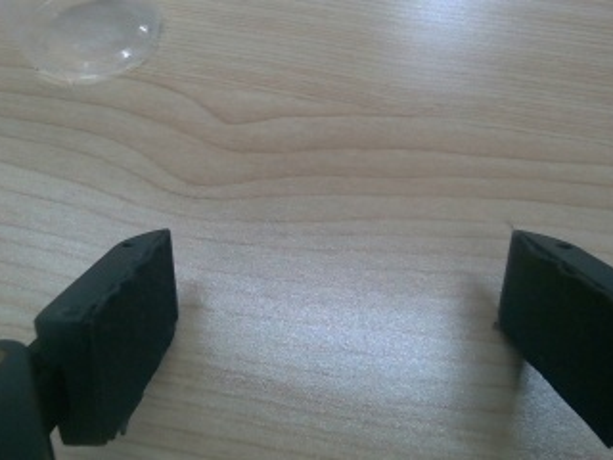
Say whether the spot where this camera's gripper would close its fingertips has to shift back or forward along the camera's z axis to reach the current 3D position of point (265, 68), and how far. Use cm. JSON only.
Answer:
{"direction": "forward", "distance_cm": 3.3}

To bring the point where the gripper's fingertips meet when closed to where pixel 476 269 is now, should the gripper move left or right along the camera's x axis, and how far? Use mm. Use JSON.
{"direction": "right", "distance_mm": 37}

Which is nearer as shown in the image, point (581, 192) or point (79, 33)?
point (581, 192)

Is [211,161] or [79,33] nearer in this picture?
[211,161]

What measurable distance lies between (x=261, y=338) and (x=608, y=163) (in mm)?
116

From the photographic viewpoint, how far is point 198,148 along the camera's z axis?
0.420ft

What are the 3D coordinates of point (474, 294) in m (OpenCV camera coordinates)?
(0.043, 0.016, 0.107)

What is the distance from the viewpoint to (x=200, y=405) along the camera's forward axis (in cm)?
9.3

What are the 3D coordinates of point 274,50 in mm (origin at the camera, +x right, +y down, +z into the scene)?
(-11, -65, 150)

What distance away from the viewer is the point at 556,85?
0.469ft

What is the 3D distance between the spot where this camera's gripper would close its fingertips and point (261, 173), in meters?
0.033

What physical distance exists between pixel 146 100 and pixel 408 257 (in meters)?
0.099

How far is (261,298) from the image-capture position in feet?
0.346

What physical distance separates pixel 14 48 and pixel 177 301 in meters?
0.122

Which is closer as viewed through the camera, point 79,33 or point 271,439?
point 271,439

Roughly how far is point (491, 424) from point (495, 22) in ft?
0.470

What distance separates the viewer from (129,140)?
129 mm

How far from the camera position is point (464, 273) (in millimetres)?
109

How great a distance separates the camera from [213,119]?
134 mm

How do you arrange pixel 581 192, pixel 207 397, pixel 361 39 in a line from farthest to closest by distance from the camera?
pixel 361 39
pixel 581 192
pixel 207 397

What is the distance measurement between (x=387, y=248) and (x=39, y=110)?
121 millimetres

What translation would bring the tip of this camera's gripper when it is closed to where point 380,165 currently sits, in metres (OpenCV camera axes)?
(0.015, -0.026, 0.013)

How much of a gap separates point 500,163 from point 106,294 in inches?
4.47

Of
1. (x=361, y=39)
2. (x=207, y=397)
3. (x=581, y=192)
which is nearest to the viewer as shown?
(x=207, y=397)

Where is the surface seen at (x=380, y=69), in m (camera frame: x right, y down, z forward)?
(0.026, -0.056, 0.146)

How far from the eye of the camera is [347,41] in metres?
0.153

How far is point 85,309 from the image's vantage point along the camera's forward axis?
62mm
